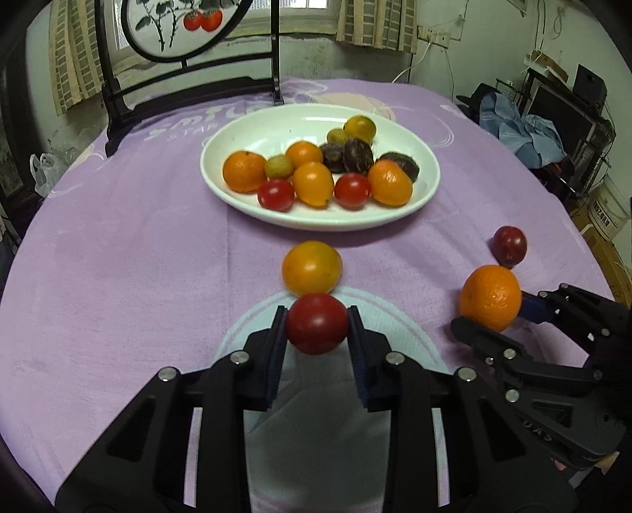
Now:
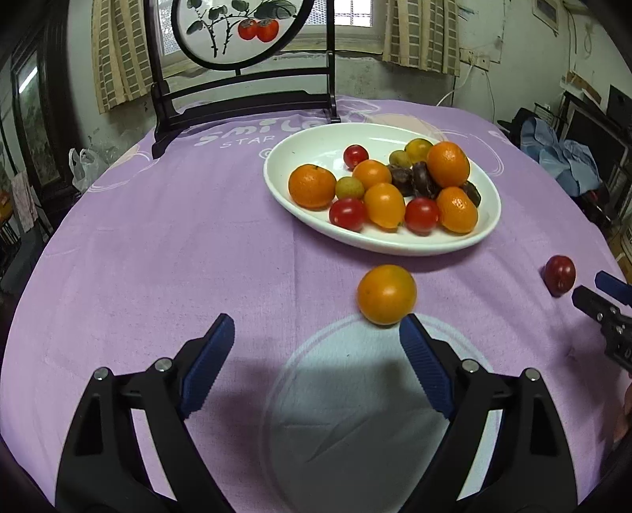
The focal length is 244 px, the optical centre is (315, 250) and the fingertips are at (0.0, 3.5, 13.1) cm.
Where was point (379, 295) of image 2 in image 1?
[299, 271]
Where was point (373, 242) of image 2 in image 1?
[299, 221]
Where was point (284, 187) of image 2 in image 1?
[220, 174]
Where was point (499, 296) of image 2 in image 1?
[439, 267]
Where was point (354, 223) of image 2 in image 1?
[281, 203]
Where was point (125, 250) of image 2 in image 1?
[81, 249]
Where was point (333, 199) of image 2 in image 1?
[266, 182]
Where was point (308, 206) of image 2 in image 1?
[242, 190]
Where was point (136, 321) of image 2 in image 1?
[94, 315]
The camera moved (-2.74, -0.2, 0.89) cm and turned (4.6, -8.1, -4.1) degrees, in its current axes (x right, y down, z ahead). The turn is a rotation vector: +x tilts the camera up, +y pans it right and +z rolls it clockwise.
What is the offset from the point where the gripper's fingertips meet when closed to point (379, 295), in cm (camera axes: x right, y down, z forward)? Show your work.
In image 1: (299, 271)
Lens distortion: small
Without the rotation = (299, 271) rotated by (-4.6, 8.1, 4.1) degrees = (331, 291)
Disparity in x = 331 − 379 = -48 px
Pixels from centre = 331 − 315 = 16 px
Depth = (focal length × move right − pixels from centre × move ahead) / disparity = (244 × (-2.74) − 16 × 0.89) / (-48) = (-668.56 − 14.24) / (-48) = -682.8 / (-48) = 14.2 cm
Right of the camera = (x − centre x) × depth / focal length = (379 − 315) × 14.2 / 244 = 3.7 cm
Down from the camera = (y − centre y) × depth / focal length = (295 − 250) × 14.2 / 244 = 2.6 cm
From the fingertips = (right, down, depth) − fingertips = (3.7, 2.6, 14.2) − (0.0, 3.5, 13.1) = (3.7, -0.9, 1.1) cm
Is that point where the fingertips would close? maybe
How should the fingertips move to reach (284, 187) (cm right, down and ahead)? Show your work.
In image 1: (220, 174)
Lens distortion: too large to triangulate
Depth ≈ 23.2 cm
Right of the camera ≈ -3.0 cm
Down from the camera ≈ -6.2 cm
From the fingertips = (right, down, depth) − fingertips = (-3.0, -6.2, 23.2) − (0.0, 3.5, 13.1) = (-3.0, -9.7, 10.1) cm
Is that point where the fingertips would close? no
